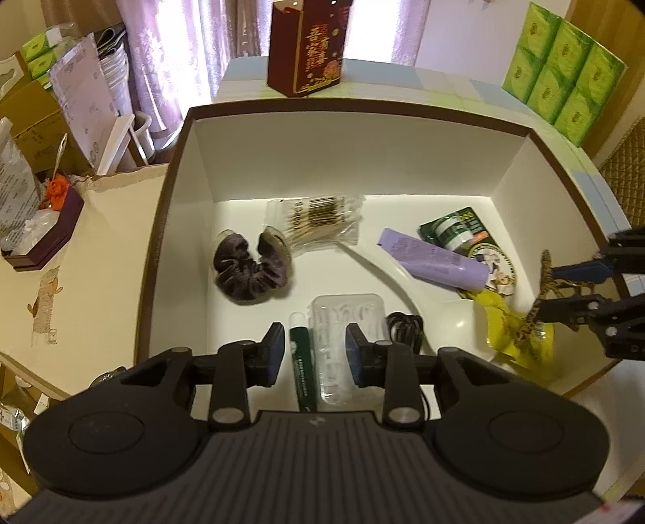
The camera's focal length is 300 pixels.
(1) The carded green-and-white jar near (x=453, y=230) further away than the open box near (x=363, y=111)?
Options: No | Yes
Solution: Yes
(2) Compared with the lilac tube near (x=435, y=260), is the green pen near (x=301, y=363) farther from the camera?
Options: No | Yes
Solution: No
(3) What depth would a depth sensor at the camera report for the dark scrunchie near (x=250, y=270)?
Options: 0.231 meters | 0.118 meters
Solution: 0.231 meters
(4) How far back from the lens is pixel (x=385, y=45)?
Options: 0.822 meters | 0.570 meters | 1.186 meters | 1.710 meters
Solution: 1.186 meters
